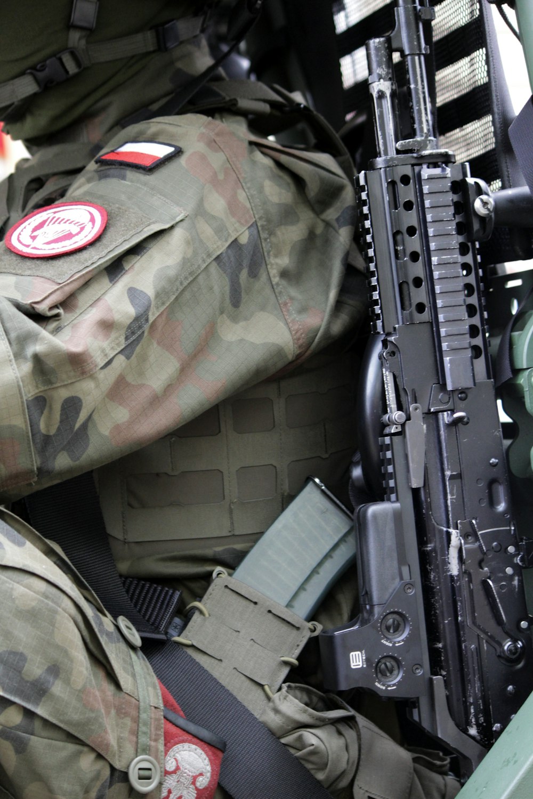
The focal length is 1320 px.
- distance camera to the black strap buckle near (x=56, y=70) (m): 1.185
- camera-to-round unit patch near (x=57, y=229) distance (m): 1.065
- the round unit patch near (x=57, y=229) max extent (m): 0.084
